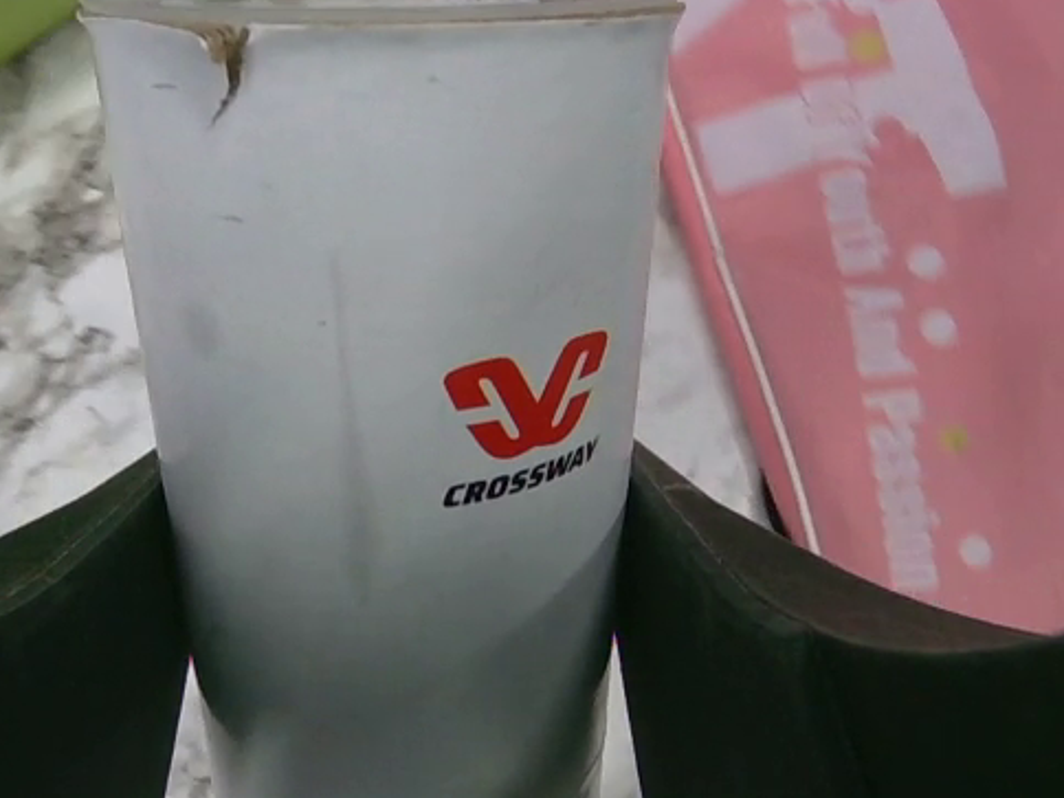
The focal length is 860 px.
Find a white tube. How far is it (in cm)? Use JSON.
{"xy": [388, 192], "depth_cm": 8.1}
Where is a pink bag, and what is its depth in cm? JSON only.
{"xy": [902, 150], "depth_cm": 31.6}
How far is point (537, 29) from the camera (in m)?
0.08
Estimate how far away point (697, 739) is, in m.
0.10
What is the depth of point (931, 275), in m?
0.30
